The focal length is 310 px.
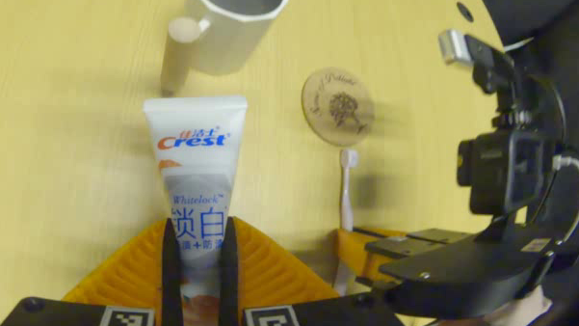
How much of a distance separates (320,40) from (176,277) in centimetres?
34.8

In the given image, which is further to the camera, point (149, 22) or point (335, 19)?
point (335, 19)

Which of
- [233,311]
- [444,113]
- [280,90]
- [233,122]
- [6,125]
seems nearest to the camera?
[233,311]

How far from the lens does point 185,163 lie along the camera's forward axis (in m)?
0.12

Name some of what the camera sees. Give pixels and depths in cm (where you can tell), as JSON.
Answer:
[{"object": "cup", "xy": [230, 11]}, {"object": "Crest toothpaste tube", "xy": [196, 158], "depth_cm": 11.6}]

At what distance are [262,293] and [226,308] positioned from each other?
0.046 feet

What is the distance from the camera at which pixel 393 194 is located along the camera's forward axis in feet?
1.20

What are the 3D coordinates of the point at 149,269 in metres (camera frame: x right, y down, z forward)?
(-0.048, 0.049, 0.102)

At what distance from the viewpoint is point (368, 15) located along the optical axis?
406mm

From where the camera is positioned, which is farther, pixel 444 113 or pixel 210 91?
pixel 444 113

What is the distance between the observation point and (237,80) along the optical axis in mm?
302

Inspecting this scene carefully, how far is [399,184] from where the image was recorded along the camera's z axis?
371 millimetres

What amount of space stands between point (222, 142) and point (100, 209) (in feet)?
0.60

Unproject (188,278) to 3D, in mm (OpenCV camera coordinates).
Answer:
(-40, 61, 123)

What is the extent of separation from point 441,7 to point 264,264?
0.65m

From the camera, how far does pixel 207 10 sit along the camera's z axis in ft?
0.65

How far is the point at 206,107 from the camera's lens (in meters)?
0.11

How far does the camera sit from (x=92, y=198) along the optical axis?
0.23 m
